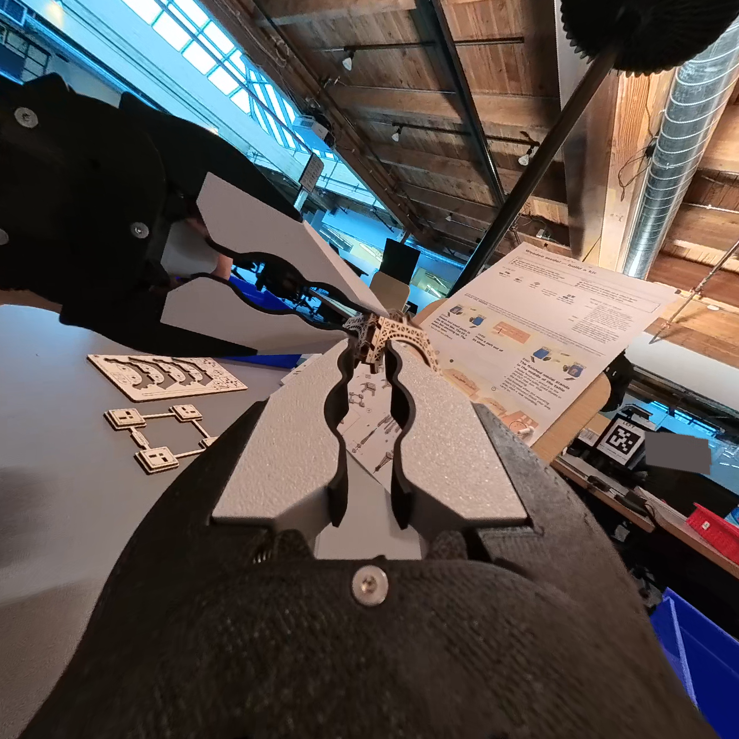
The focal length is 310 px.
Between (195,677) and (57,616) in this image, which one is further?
(57,616)

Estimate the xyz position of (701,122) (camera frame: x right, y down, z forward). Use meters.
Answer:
(1.857, -1.381, 1.735)

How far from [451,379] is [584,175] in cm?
325.7

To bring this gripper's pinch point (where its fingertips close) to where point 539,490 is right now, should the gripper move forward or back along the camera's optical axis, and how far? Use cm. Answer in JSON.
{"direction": "back", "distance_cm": 8.4}

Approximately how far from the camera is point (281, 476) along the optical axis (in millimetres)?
72

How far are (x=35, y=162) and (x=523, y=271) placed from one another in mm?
674

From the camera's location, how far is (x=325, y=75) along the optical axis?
4.73 metres

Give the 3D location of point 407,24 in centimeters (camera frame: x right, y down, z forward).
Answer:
(38.0, -348.6, 313.5)

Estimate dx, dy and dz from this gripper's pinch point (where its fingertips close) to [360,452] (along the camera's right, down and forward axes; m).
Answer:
(-0.013, 0.137, 0.304)

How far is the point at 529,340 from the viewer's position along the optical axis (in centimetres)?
50.7

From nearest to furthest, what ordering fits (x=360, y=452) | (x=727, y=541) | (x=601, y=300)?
(x=360, y=452) < (x=601, y=300) < (x=727, y=541)

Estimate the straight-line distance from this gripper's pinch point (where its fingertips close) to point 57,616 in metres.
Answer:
0.21

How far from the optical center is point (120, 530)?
204 millimetres

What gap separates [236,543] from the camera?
59 millimetres

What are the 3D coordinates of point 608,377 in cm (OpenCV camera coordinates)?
(142.8, 4.7, 185.0)

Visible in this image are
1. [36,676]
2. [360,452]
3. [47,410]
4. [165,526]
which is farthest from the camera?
[360,452]

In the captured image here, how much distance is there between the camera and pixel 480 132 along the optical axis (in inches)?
134.33

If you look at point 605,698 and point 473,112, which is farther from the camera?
point 473,112

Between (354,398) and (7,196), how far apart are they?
43.2 centimetres

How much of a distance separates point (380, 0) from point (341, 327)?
415.9 cm

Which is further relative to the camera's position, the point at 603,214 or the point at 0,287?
the point at 603,214

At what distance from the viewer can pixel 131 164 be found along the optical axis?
0.12 meters

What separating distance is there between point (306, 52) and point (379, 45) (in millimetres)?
1520

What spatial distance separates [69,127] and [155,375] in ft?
1.05

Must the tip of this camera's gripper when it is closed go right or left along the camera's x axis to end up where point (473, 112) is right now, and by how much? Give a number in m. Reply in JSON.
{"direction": "right", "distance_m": 1.069}

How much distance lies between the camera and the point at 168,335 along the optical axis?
0.435ft

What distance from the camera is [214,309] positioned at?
5.34 inches
